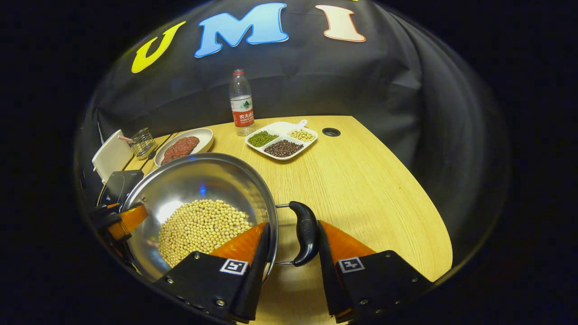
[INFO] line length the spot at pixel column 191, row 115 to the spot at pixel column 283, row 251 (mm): 604
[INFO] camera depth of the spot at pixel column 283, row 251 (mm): 163
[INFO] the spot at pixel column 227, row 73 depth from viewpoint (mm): 371
